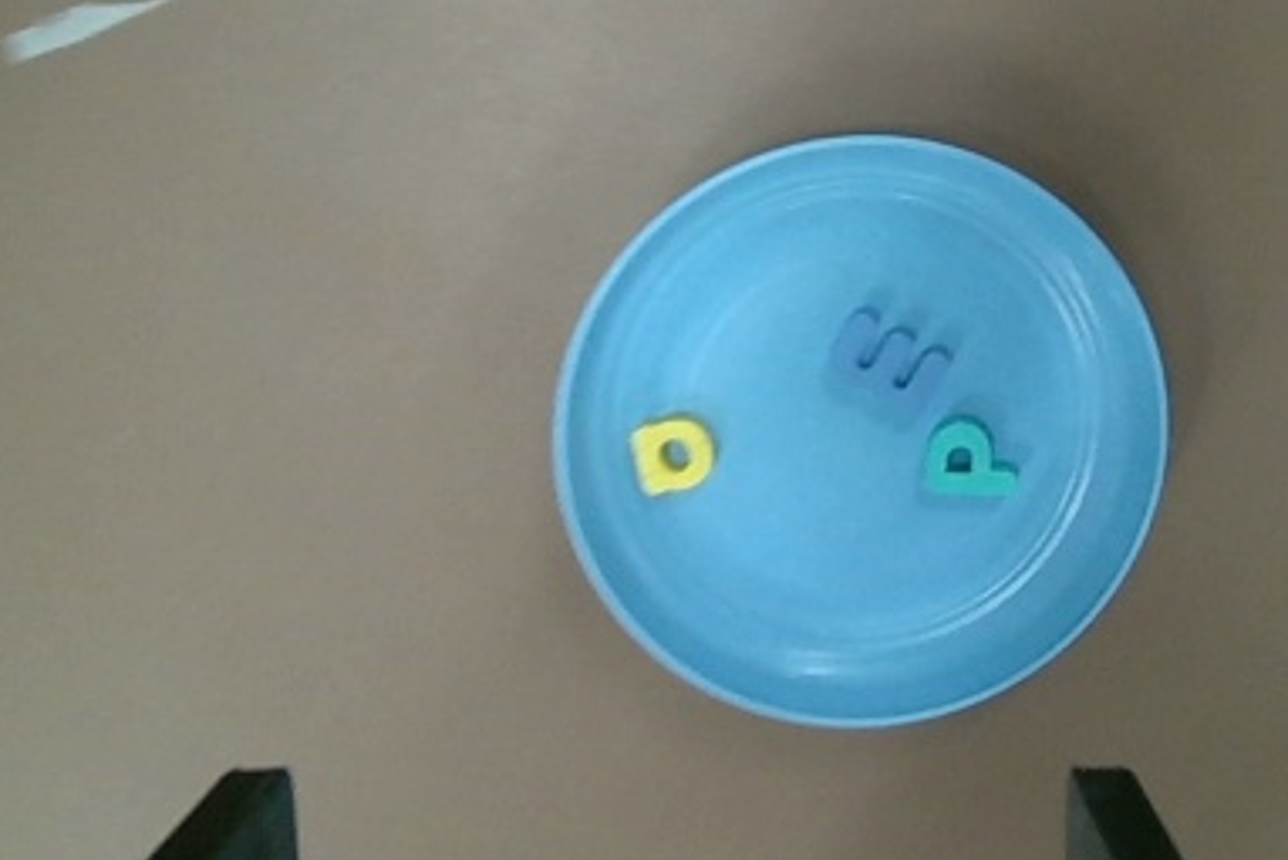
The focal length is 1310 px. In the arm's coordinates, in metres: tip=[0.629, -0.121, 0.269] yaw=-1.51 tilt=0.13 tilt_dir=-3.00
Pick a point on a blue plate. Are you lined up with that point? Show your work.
Blue plate: at (794, 625)
Going straight down, the gripper lands at: (728, 315)
Offset right in the image ≈ 0.020 m
Offset up in the image ≈ -0.107 m
Image right, in the arm's axes = (cos(yaw), sin(yaw)) = (cos(-1.51), sin(-1.51)) = (0.061, -0.998)
Image up, in the arm's axes = (-sin(yaw), cos(yaw)) = (0.998, 0.061)
Move = offset right * image right + offset up * image up = 0.020 * (0.061, -0.998) + (-0.107) * (0.998, 0.061) = (-0.106, -0.026) m
Target = tip + move = (0.629, -0.121) + (-0.106, -0.026) = (0.523, -0.147) m
Distance to move = sqrt((-0.106)^2 + (-0.026)^2) = 0.109 m
Lined up (within 0.02 m)? 0.109 >= 0.02, so no
